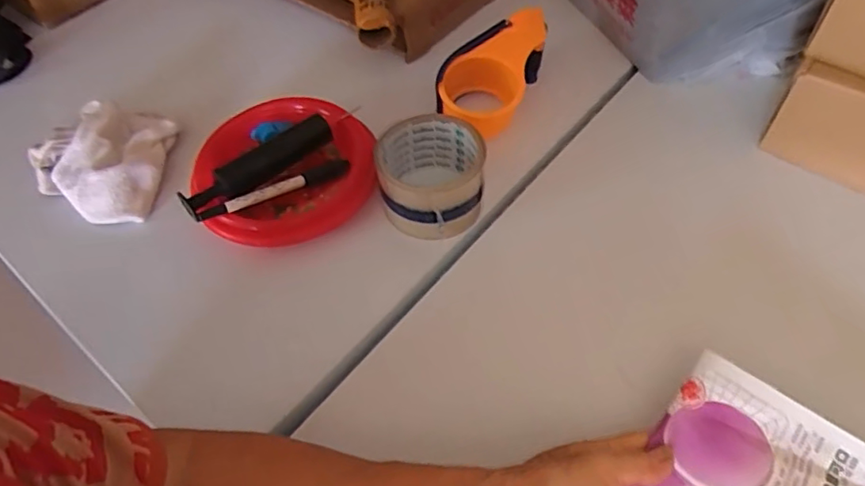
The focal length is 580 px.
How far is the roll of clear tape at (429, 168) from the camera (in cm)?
49.3
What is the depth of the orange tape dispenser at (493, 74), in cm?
56.2
